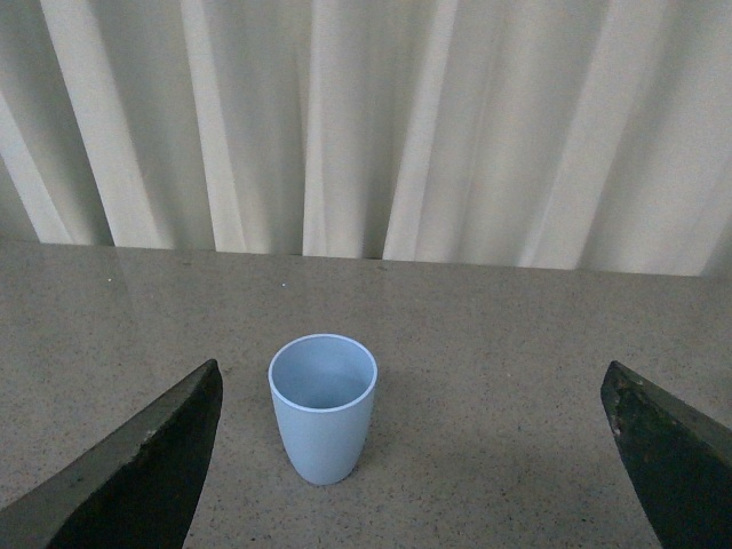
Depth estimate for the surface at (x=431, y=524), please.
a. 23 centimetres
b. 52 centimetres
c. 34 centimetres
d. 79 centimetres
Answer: c.
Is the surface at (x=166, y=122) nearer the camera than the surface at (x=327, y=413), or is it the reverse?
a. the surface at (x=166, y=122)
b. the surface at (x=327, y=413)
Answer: b.
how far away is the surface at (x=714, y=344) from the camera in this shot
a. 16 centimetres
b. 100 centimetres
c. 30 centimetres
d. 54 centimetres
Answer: d.
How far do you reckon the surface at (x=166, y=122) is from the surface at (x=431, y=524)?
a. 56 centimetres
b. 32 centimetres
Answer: a.
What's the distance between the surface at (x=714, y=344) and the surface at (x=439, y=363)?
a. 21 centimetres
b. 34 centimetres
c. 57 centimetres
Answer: b.
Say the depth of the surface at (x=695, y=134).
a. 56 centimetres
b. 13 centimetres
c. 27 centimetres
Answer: a.
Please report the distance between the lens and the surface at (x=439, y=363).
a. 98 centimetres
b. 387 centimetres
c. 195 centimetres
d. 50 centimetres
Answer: d.
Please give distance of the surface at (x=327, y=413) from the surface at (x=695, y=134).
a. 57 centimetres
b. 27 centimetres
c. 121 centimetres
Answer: a.
